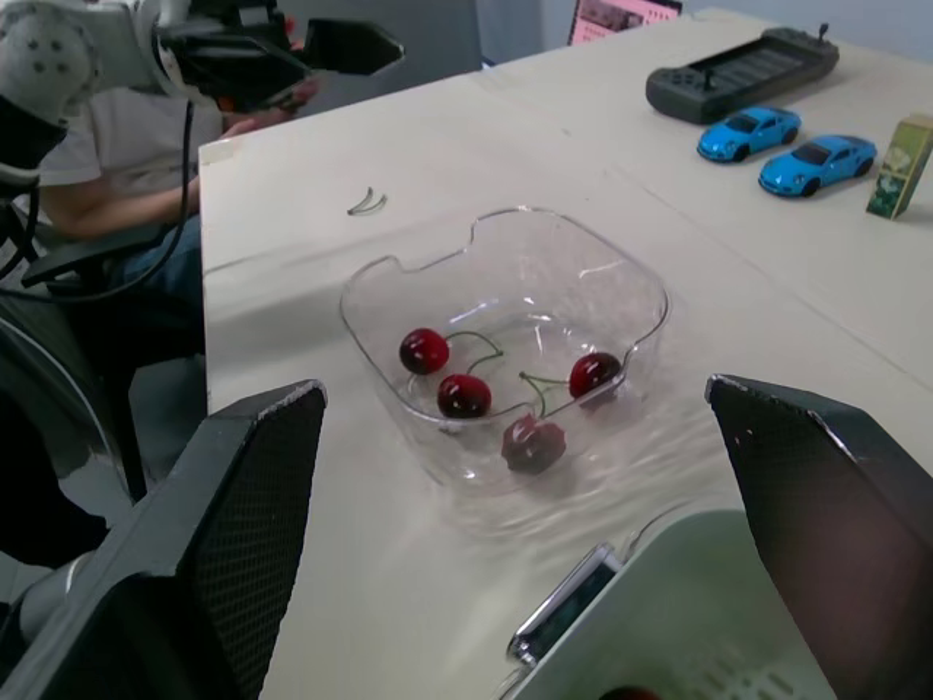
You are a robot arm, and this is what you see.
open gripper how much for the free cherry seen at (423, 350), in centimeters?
It measures about 3.1 centimeters.
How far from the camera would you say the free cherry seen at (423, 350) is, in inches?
Maybe 14.3 inches.
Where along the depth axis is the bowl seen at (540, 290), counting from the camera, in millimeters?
Its depth is about 410 millimeters.
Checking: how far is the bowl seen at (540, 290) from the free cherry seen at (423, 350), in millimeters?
103 millimeters or so.
